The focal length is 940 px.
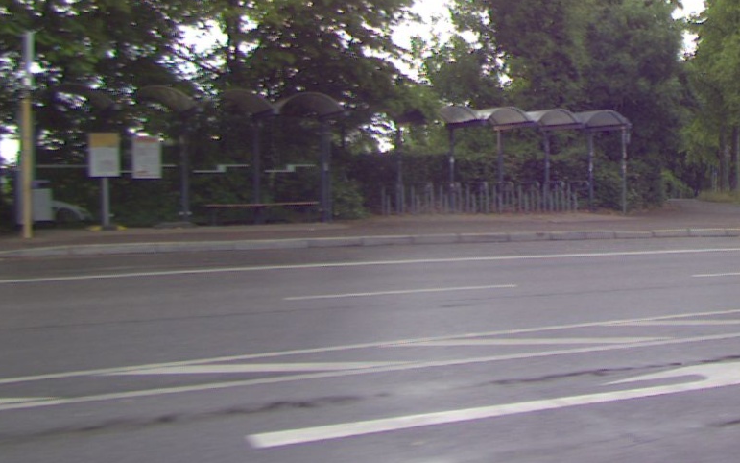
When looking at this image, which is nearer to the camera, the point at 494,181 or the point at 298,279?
the point at 298,279

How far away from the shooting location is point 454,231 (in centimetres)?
1915

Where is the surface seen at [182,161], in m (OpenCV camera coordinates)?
(-3.88, -1.46, 21.67)

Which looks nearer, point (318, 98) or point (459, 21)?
point (318, 98)

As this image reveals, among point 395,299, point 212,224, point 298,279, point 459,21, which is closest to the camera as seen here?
point 395,299

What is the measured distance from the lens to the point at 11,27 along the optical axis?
60.9ft

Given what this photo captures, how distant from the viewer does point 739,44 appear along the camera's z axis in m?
33.5

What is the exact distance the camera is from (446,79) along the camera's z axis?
94.5 ft

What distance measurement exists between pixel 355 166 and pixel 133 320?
1630 cm

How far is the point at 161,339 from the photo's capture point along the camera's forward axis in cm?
820

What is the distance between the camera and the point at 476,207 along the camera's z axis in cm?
2496

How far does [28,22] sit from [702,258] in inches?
521

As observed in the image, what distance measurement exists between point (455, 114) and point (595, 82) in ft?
22.2

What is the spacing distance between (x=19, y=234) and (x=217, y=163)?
500 centimetres

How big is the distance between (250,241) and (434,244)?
10.5 feet

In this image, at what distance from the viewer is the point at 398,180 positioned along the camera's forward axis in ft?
80.7

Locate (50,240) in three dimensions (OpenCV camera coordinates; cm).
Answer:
(-502, 11, 1685)

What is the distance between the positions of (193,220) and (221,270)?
24.9ft

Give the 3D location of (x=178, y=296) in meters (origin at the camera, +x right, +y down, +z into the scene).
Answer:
(-1.98, 0.65, 10.91)

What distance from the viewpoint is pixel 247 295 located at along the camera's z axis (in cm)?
1091

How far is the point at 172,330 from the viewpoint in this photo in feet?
28.3

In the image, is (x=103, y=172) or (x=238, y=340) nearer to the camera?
(x=238, y=340)

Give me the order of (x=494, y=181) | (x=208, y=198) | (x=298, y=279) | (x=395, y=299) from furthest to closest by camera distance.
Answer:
(x=494, y=181), (x=208, y=198), (x=298, y=279), (x=395, y=299)
